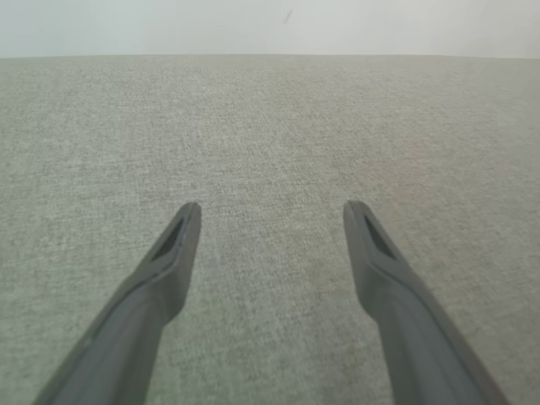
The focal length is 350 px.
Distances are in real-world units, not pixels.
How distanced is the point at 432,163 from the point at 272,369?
138 millimetres

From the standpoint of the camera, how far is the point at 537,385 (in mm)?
106

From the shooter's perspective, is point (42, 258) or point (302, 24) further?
point (302, 24)

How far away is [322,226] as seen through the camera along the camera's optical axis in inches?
5.54

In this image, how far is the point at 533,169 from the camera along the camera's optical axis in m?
0.194

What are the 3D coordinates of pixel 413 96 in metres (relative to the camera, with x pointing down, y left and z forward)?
(-0.078, -0.105, 0.256)

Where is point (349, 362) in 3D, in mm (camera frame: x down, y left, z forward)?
(48, -23, 103)

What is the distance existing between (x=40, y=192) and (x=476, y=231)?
182 millimetres

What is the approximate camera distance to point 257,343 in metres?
0.104

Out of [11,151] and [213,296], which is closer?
[213,296]

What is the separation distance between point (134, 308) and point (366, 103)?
20.7 centimetres

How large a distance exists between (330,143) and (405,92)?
0.114m

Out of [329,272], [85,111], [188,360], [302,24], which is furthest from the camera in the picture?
[302,24]

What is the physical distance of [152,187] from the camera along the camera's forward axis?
14.6 centimetres

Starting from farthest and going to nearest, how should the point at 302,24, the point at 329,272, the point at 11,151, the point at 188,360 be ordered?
the point at 302,24 → the point at 11,151 → the point at 329,272 → the point at 188,360

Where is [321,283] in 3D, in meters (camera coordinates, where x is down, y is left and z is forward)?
(0.028, -0.018, 0.122)

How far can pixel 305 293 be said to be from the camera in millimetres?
118

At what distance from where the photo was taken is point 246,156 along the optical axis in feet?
0.556

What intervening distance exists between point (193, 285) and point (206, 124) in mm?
101

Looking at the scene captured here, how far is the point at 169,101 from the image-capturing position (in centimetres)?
20.7

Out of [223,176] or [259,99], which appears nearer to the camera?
[223,176]

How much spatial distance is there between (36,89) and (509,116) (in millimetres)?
315

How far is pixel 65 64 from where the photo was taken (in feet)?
0.787
